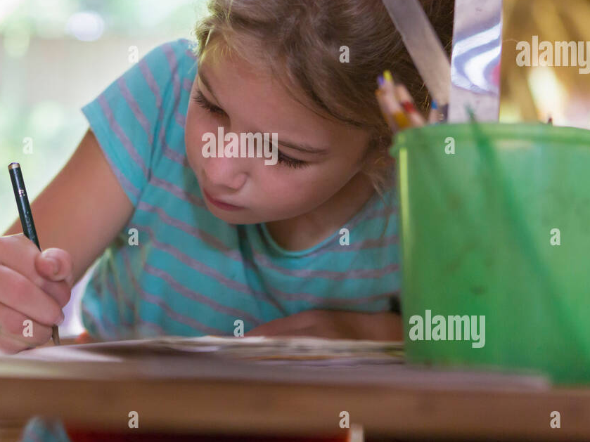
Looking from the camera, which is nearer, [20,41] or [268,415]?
[268,415]

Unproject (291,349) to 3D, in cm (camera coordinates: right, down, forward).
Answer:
(0, 8, 52)

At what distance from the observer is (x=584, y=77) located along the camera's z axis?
6290mm

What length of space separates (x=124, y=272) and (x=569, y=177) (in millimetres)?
693

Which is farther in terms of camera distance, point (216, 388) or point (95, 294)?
point (95, 294)

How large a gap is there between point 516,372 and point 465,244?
0.26 ft

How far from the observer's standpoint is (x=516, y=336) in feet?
1.57

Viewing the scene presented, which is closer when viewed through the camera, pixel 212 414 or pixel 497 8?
pixel 212 414

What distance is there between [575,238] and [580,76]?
20.1 feet

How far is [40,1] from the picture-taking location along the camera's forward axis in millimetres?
7826

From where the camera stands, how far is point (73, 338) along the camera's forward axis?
1.02m

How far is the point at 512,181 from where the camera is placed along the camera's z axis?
48cm

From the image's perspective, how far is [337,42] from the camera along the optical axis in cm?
81

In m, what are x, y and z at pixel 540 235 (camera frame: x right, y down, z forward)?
(0.14, 0.01, 0.48)

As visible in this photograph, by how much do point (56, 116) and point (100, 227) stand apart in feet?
23.5

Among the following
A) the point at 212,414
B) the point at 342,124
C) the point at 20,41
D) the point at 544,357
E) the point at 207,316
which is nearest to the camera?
the point at 212,414

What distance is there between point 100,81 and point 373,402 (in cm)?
316

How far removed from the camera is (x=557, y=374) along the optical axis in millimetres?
484

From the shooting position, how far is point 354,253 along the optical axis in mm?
1016

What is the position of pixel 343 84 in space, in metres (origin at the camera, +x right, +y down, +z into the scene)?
(0.05, -0.13, 0.81)

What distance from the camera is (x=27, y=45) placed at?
3.30 m

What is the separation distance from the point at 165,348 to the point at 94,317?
0.62 metres

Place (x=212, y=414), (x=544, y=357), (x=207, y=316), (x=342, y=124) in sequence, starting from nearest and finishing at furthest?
(x=212, y=414) < (x=544, y=357) < (x=342, y=124) < (x=207, y=316)
